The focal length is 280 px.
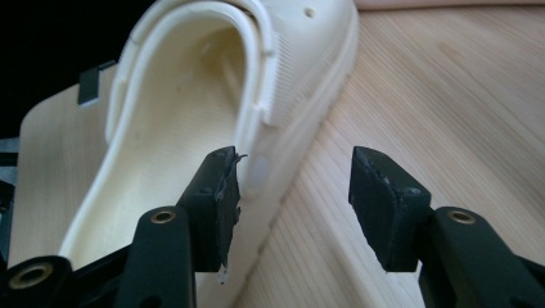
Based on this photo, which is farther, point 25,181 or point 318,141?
point 25,181

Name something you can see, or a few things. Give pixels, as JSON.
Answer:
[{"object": "strap rivet", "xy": [257, 172]}]

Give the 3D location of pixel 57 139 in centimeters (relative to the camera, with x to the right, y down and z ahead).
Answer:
(-19.2, -1.3, 24.8)

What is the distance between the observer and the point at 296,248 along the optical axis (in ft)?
0.519

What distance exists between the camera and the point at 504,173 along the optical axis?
0.503 ft

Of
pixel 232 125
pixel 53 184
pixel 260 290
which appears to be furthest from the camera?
pixel 53 184

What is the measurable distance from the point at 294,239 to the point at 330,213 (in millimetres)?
26

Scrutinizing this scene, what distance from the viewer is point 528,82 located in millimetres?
176

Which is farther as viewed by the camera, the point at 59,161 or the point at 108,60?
the point at 108,60

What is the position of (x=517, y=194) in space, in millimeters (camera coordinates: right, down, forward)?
(130, 22, 147)

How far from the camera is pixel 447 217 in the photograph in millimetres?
63

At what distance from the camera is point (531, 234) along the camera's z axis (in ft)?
0.450

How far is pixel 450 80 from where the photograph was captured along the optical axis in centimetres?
18.9

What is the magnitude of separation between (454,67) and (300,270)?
17.2cm

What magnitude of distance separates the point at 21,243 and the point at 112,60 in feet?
0.619

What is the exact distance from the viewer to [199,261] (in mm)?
73

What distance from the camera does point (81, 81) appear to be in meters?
0.281

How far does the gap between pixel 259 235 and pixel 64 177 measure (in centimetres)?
17.4
